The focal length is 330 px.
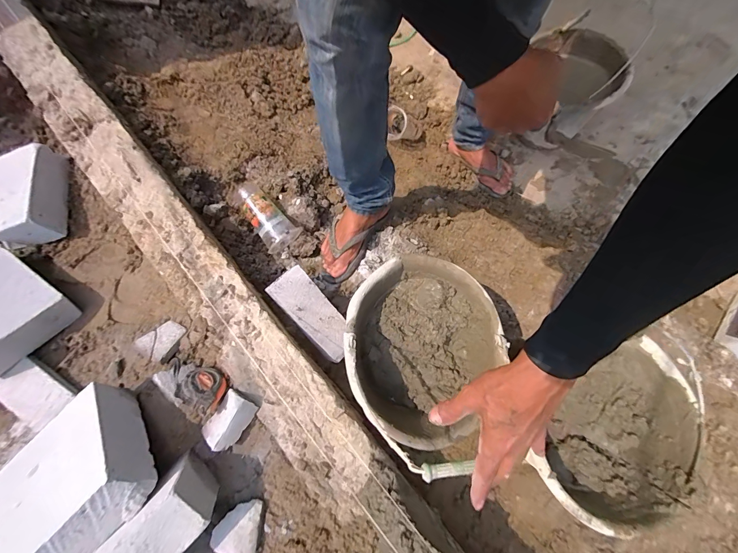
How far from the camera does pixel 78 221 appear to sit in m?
0.68

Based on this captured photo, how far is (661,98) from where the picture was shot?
0.99m

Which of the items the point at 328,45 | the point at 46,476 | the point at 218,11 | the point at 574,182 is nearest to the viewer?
the point at 328,45

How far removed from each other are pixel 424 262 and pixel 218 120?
694 mm

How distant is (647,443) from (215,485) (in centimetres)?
68.3

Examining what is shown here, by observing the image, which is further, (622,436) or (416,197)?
(416,197)

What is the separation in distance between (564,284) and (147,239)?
0.92 m

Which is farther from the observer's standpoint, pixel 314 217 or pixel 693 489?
pixel 314 217

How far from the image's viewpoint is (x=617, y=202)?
92.2 cm

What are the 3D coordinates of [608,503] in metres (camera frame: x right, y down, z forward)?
(0.358, 0.339, 0.499)

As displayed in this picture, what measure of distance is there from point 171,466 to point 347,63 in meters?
0.62

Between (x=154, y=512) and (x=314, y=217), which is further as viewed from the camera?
(x=314, y=217)

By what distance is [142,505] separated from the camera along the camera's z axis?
0.45m

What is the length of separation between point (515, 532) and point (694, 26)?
1469 mm

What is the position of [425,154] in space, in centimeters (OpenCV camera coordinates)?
(17.3, -37.7, 102.8)

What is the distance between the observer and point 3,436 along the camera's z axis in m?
0.56

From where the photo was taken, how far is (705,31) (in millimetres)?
994

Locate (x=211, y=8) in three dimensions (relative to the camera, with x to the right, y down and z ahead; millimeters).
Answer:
(-552, -944, 1176)

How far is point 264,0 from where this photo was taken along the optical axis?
4.104ft

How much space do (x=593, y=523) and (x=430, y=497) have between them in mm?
250

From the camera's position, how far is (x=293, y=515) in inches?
19.90

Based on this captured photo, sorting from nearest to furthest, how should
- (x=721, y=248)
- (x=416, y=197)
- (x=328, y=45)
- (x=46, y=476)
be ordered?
(x=721, y=248)
(x=328, y=45)
(x=46, y=476)
(x=416, y=197)

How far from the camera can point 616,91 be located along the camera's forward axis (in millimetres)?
798
